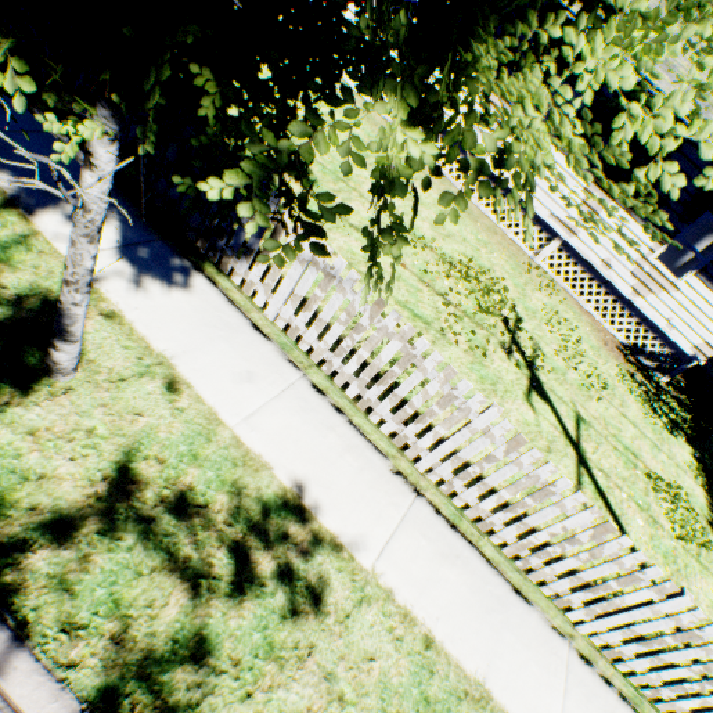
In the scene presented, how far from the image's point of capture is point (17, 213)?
13.8 ft

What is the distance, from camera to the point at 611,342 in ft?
41.0

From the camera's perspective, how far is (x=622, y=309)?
15.8 meters

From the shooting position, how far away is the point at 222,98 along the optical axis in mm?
1933

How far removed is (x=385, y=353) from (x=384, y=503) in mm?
1525

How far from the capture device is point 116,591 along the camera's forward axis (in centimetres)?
278

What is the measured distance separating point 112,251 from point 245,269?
1335 millimetres

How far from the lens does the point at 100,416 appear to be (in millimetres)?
3433

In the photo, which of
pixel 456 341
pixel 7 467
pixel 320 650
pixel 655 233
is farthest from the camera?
pixel 456 341

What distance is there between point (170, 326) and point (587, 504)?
6.29m

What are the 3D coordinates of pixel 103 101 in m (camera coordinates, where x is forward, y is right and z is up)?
(2.17, -1.20, 1.20)

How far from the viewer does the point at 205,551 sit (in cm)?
321

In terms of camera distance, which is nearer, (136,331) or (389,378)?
(136,331)

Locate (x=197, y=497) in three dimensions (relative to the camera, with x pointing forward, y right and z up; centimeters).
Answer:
(343, -124, -111)

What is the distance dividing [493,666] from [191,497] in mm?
3077

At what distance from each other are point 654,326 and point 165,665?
13.8 metres

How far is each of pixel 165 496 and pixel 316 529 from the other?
128 cm

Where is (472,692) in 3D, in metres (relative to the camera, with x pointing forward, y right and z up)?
(3.61, 0.98, -2.84)

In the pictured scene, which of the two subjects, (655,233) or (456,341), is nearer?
(655,233)

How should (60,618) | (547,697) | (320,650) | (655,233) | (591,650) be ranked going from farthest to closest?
(591,650) → (547,697) → (320,650) → (60,618) → (655,233)

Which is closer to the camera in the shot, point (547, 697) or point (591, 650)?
point (547, 697)

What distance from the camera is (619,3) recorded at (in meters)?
1.24

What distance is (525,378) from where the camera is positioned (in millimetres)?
8095
